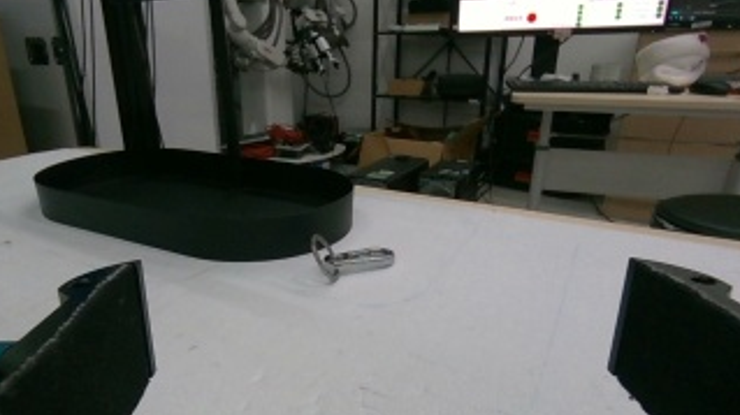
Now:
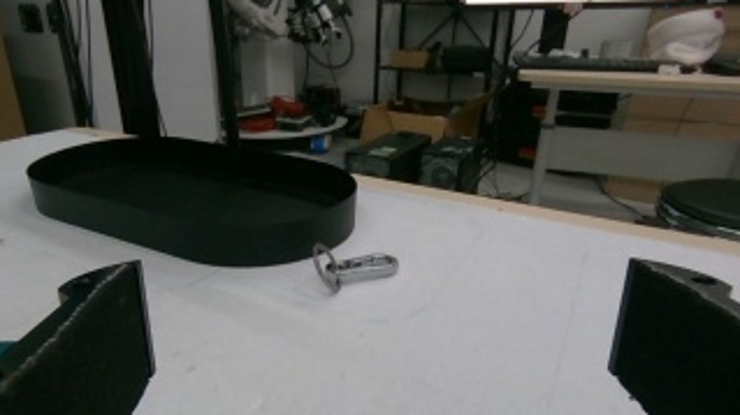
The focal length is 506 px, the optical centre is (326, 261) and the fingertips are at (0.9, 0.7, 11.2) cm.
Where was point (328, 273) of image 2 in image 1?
[327, 264]
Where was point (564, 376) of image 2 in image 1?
[557, 350]
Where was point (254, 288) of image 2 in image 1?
[254, 279]
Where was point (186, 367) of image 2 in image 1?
[188, 346]
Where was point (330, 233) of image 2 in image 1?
[328, 228]
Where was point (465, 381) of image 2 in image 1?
[460, 355]
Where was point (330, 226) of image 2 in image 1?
[329, 219]
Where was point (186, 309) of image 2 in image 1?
[188, 297]
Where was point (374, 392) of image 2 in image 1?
[372, 366]
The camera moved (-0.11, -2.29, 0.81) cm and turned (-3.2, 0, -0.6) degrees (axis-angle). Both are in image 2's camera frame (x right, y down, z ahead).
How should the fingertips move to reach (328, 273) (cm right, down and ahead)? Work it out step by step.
Match in image 1: (327, 264)
Lens distortion: small
Without the rotation = (327, 264) rotated by (3.2, 0, 0.6) degrees = (327, 236)
Shift in y = 236 − 273 = -37 px
Pixels from centre = 236 − 261 = -25 px
Depth = (focal length × move down − pixels from centre × move ahead) / shift = (506 × (-2.29) − (-25) × 0.81) / (-37) = (-1158.74 − (-20.25)) / (-37) = -1138.49 / (-37) = 30.8 cm
Right of the camera = (x − centre x) × depth / focal length = (328 − 326) × 30.8 / 506 = 0.1 cm
Down from the camera = (y − centre y) × depth / focal length = (273 − 261) × 30.8 / 506 = 0.7 cm
From the fingertips = (right, down, depth) − fingertips = (0.1, 0.7, 30.8) − (0.9, 0.7, 11.2) = (-0.8, 0.0, 19.6) cm
Between the fingers? no
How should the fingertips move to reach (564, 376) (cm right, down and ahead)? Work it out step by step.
Match in image 1: (557, 350)
Lens distortion: small
Without the rotation = (557, 350) rotated by (3.2, 0, 0.6) degrees = (554, 324)
Shift in y = 324 − 376 = -52 px
Pixels from centre = 324 − 261 = 63 px
Depth = (focal length × move down − pixels from centre × move ahead) / shift = (506 × (-2.29) − 63 × 0.81) / (-52) = (-1158.74 − 51.03) / (-52) = -1209.77 / (-52) = 23.3 cm
Right of the camera ≈ 11.1 cm
Down from the camera ≈ 5.4 cm
From the fingertips = (right, down, depth) − fingertips = (11.1, 5.4, 23.3) − (0.9, 0.7, 11.2) = (10.2, 4.7, 12.1) cm
Between the fingers? no
